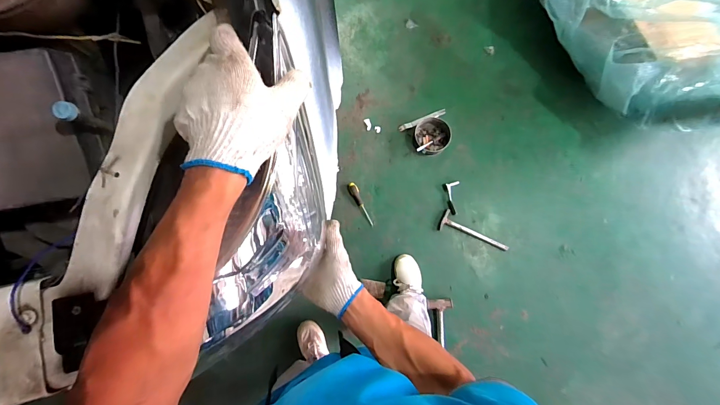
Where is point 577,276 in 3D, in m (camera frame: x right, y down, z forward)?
(0.928, 0.317, 1.414)

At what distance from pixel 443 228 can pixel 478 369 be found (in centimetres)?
60.0

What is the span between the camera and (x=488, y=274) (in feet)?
4.752

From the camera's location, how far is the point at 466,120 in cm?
159.0

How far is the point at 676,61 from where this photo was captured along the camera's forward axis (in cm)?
118.3

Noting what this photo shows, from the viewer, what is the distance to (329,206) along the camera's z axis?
59.9cm

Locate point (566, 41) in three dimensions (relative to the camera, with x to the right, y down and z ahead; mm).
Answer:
(874, -682, 1400)

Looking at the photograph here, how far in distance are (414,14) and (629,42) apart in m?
0.896

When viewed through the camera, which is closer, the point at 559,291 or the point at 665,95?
the point at 665,95

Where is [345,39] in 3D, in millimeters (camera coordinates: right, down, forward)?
(-68, -787, 1598)

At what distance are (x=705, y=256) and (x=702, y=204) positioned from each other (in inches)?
9.42

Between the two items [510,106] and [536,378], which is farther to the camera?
[510,106]

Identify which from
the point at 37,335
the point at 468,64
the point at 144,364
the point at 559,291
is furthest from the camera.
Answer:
the point at 468,64

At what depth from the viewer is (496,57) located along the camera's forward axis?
160.3 cm

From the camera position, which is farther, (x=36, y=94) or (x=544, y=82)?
(x=544, y=82)

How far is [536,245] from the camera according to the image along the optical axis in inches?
57.53

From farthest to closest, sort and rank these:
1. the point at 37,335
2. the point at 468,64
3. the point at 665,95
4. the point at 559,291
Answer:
the point at 468,64 > the point at 559,291 > the point at 665,95 > the point at 37,335

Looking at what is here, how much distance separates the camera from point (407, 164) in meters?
1.522

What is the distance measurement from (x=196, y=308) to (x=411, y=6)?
1.768 metres

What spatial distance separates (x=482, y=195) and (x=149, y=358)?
146.9cm

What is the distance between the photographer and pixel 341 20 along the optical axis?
161.6 cm

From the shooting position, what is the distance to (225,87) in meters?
0.276

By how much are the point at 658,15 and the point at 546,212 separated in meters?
0.811
